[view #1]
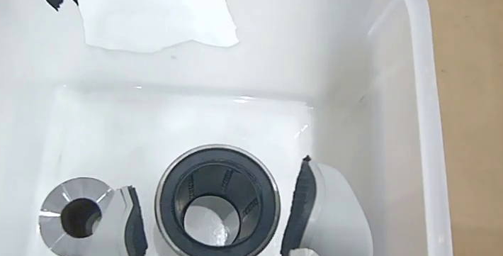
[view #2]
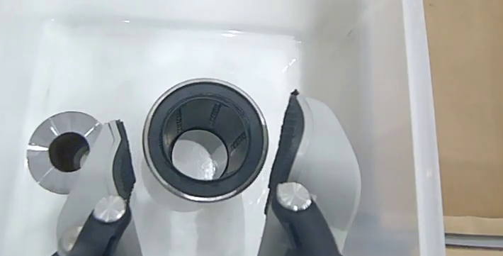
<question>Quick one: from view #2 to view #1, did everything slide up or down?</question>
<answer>down</answer>
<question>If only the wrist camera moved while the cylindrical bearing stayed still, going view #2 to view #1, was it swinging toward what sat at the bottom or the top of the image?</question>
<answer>the top</answer>
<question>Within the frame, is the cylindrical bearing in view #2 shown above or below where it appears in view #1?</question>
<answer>above</answer>
